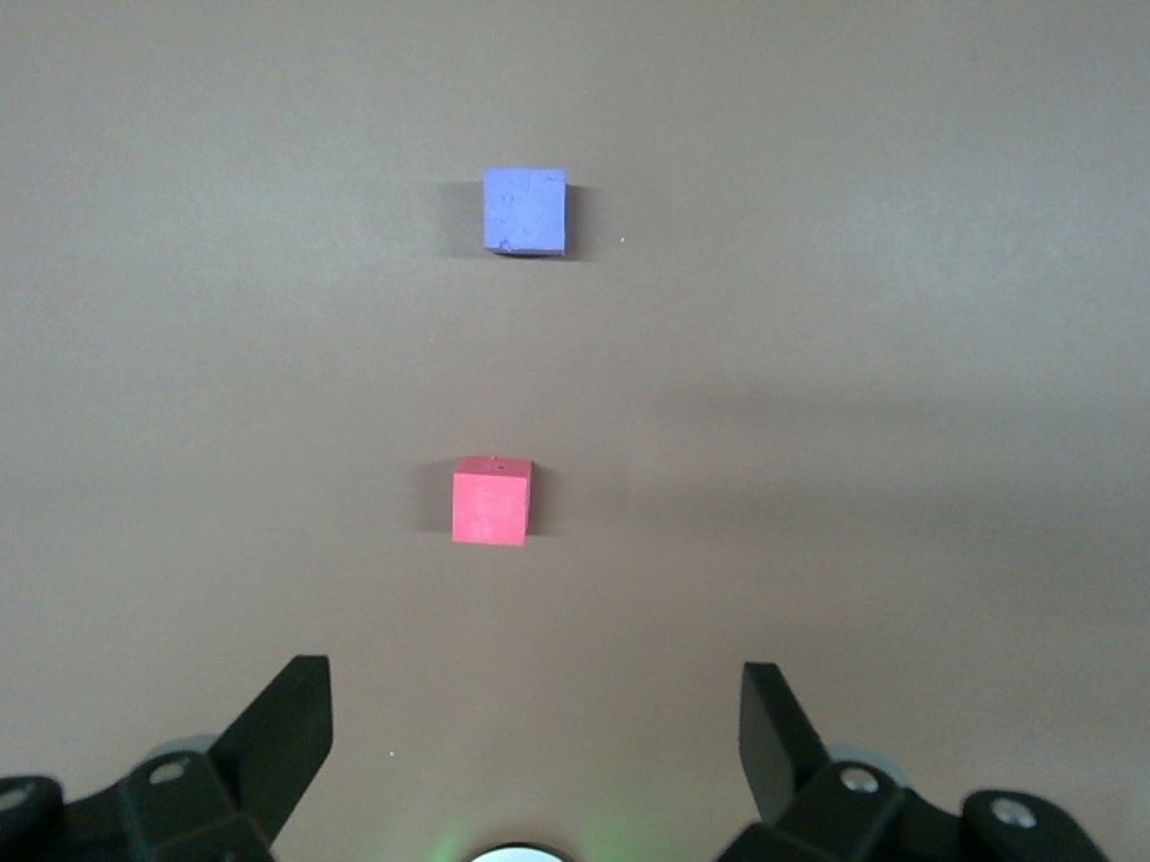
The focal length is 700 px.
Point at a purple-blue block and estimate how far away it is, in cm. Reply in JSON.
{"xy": [525, 198], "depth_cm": 52.5}
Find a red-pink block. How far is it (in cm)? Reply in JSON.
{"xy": [493, 485], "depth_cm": 56.8}
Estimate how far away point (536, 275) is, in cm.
59.2
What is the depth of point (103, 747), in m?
0.67
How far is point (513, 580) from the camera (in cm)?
64.6
